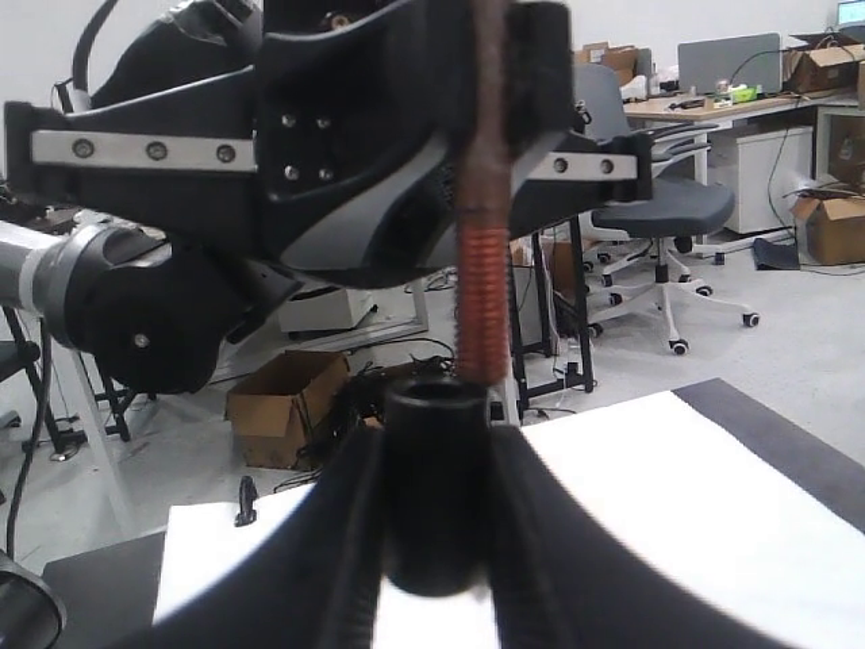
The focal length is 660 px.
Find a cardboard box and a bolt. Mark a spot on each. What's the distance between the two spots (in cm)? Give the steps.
Cardboard box: at (275, 409), depth: about 211.8 cm
Bolt: at (83, 148), depth: about 15.9 cm
Difference across the image: about 58.2 cm
Depth difference = 211.8 - 15.9 = 195.9 cm
Straight-line distance = sqrt(difference across the image^2 + depth difference^2) = sqrt(58.2^2 + 195.9^2) = 204.4 cm
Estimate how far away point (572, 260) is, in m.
2.512
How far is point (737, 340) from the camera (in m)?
2.576
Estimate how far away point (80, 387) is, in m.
1.860
